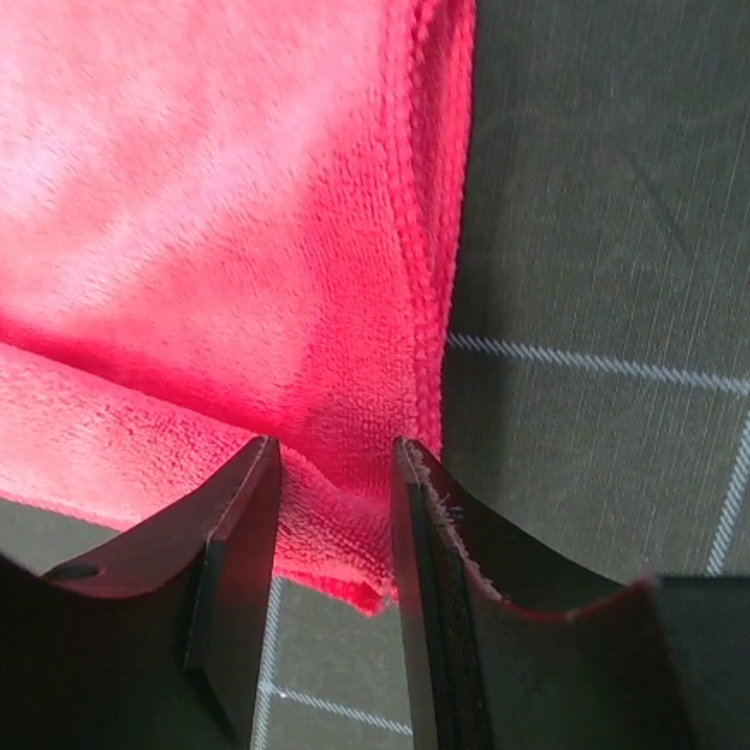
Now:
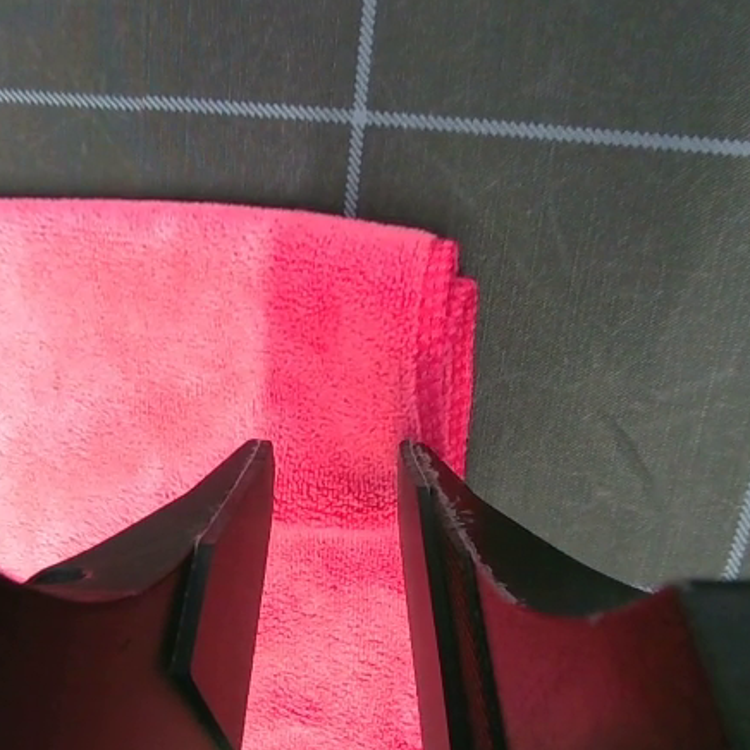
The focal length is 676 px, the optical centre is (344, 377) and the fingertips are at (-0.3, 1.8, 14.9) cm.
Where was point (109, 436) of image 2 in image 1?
[78, 183]
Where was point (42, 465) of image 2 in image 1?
[10, 223]
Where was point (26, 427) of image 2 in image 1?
out of view
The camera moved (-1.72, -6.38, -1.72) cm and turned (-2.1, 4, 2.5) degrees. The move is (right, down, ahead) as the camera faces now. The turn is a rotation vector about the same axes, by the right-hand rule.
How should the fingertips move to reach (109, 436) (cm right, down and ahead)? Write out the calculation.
In image 1: (78, 183)
Lens distortion: small
Corrected for the turn = (78, 183) rotated by (2.1, -4, -2.5) degrees = (9, 163)
Disparity in y = 163 - 436 = -273 px
Pixels from centre = 163 - 377 = -214 px
Depth = (focal length * move down - pixels from centre * move ahead) / disparity = (676 * (-6.38) - (-214) * (-1.72)) / (-273) = (-4312.88 - 368.08) / (-273) = -4680.96 / (-273) = 17.1 cm
Right of the camera = (x - centre x) * depth / focal length = (109 - 344) * 17.1 / 676 = -5.9 cm
Down from the camera = (y - centre y) * depth / focal length = (436 - 377) * 17.1 / 676 = 1.5 cm
Offset = (right, down, depth) - fingertips = (-5.9, 1.5, 17.1) - (-0.3, 1.8, 14.9) = (-5.6, -0.3, 2.2) cm
Would closing now pinch that exact spot? no
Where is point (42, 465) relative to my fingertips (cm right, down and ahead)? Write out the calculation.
In image 1: (10, 223)
Lens distortion: small
Corrected for the turn = (10, 223) rotated by (2.1, -4, -2.5) degrees = (-62, 207)
Disparity in y = 207 - 465 = -258 px
Pixels from centre = 207 - 377 = -170 px
Depth = (focal length * move down - pixels from centre * move ahead) / disparity = (676 * (-6.38) - (-170) * (-1.72)) / (-258) = (-4312.88 - 292.4) / (-258) = -4605.28 / (-258) = 17.8 cm
Right of the camera = (x - centre x) * depth / focal length = (42 - 344) * 17.8 / 676 = -8.0 cm
Down from the camera = (y - centre y) * depth / focal length = (465 - 377) * 17.8 / 676 = 2.3 cm
Offset = (right, down, depth) - fingertips = (-8.0, 2.3, 17.8) - (-0.3, 1.8, 14.9) = (-7.7, 0.5, 2.9) cm
Would closing now pinch that exact spot? no
